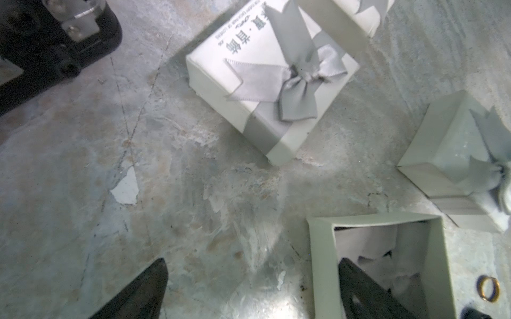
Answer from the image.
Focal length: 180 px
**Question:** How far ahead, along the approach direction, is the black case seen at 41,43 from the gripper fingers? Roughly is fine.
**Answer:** The black case seen at 41,43 is 0.04 meters ahead.

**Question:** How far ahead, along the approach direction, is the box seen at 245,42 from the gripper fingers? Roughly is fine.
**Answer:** The box seen at 245,42 is 0.05 meters ahead.

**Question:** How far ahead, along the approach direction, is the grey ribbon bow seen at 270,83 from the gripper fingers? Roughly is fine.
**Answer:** The grey ribbon bow seen at 270,83 is 0.04 meters ahead.

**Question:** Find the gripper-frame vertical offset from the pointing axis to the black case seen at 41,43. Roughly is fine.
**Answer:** The gripper's vertical error to the black case seen at 41,43, expressed in its own frame, is 0.10 meters up.

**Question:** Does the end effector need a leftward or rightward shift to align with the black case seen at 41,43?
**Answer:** Left, as far as I can tell.

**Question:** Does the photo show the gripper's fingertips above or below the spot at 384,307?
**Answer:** The gripper's fingertips appear above the spot at 384,307 in the photo.

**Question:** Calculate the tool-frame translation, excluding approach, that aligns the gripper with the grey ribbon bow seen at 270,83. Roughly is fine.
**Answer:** The in-plane displacement from the gripper axis to the grey ribbon bow seen at 270,83 amounts to 0.01 meters to the right and 0.08 meters up.

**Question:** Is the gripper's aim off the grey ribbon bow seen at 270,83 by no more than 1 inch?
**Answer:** Nope.

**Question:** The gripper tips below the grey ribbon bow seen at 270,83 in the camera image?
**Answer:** Yep.

